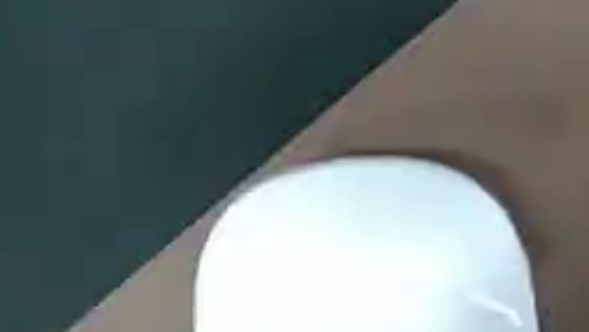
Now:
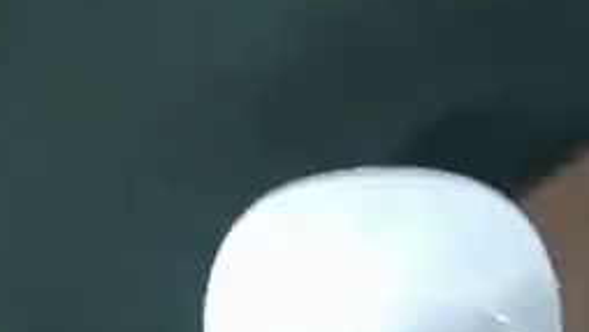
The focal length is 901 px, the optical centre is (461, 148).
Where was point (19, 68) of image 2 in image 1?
out of view
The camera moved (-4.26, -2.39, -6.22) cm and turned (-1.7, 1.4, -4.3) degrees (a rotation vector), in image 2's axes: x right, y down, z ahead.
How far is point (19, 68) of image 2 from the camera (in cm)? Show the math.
In image 1: out of view, so can't triangulate
Estimated depth ≈ 21.9 cm
